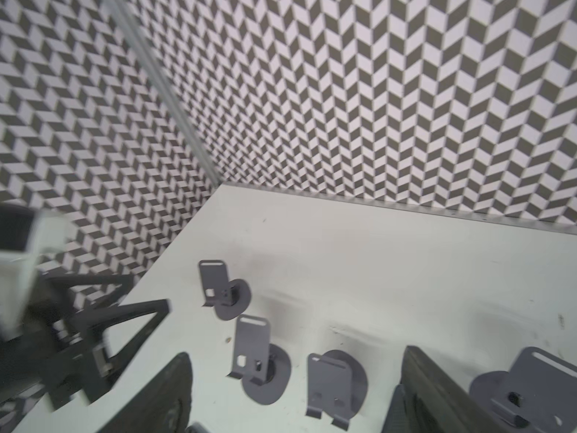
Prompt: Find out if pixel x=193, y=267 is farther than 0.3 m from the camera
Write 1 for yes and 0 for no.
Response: 1

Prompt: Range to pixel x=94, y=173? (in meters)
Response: The depth is 0.579 m.

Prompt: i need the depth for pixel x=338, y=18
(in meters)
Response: I'd say 0.380 m.

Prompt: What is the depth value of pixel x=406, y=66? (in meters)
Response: About 0.383 m.

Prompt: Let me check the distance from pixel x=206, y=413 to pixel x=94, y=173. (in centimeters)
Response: Approximately 54.2 cm.

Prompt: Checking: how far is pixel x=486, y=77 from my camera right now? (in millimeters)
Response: 349 mm or so.

